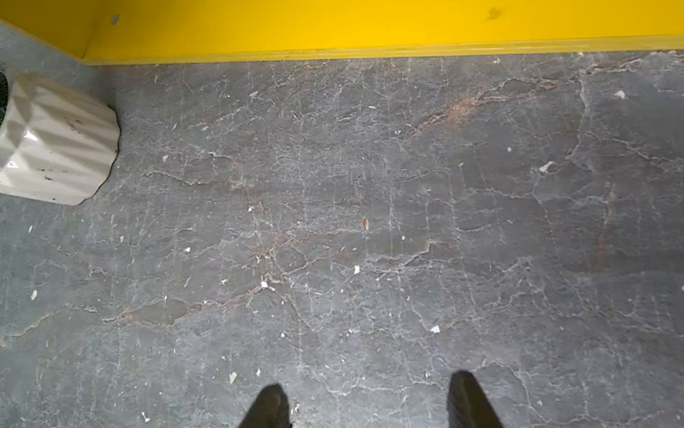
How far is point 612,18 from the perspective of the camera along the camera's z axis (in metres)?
0.197

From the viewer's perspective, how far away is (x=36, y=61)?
0.459m

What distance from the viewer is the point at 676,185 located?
0.605 ft

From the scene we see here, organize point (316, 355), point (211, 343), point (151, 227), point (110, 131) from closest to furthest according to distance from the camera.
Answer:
point (316, 355) → point (211, 343) → point (151, 227) → point (110, 131)

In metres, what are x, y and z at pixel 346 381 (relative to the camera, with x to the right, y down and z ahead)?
(0.003, 0.083, 0.241)

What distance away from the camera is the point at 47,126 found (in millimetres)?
319

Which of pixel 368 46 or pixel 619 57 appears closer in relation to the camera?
pixel 619 57

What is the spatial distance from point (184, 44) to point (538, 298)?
12.06 inches

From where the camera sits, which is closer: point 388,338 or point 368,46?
point 388,338

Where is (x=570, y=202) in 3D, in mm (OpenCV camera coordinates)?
(111, -6, 203)

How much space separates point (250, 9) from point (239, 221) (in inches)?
5.82

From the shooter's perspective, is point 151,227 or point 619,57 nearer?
point 619,57

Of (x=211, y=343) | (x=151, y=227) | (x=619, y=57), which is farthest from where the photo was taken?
(x=151, y=227)

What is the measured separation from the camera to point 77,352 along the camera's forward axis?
345mm

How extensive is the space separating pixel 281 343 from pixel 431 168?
13.0 centimetres

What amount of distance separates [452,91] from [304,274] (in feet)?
0.438

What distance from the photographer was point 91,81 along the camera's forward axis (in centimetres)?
40.5

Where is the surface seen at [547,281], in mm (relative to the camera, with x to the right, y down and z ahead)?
(98, 29, 203)

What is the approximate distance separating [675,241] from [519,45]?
0.114m

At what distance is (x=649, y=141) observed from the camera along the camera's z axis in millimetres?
191

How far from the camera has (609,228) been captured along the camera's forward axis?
7.65 inches

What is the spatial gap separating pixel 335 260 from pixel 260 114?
11.6 centimetres

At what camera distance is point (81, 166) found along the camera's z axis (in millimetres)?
345
